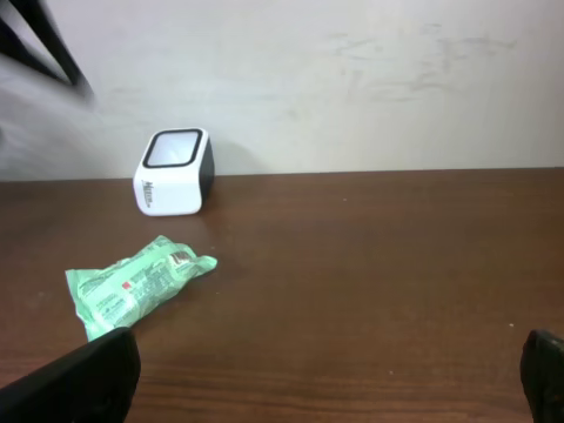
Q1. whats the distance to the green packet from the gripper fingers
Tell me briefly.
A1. From the end effector fingertips to the green packet it is 0.273m.

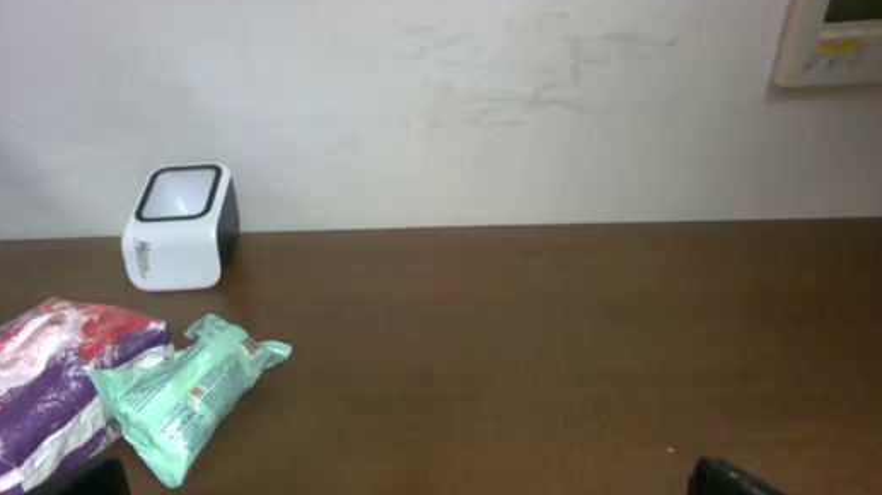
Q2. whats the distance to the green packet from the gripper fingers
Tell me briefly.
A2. From the end effector fingertips to the green packet it is 0.265m.

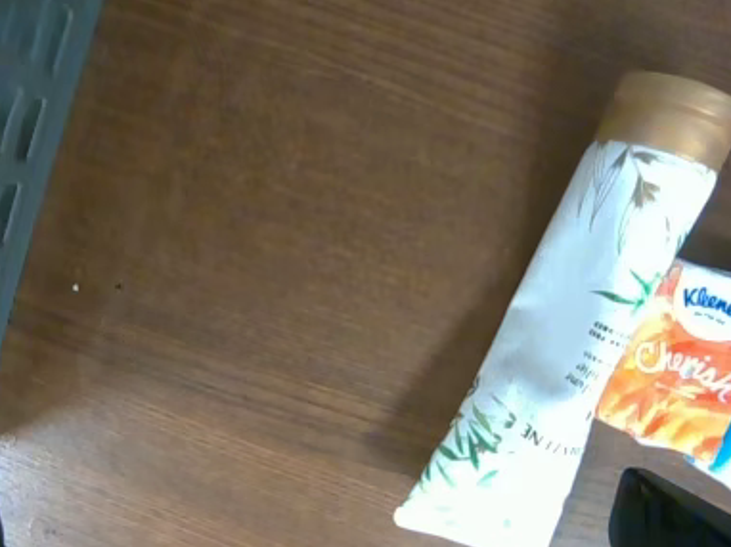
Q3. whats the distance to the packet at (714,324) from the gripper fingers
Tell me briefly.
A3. From the end effector fingertips to the packet at (714,324) it is 0.230m.

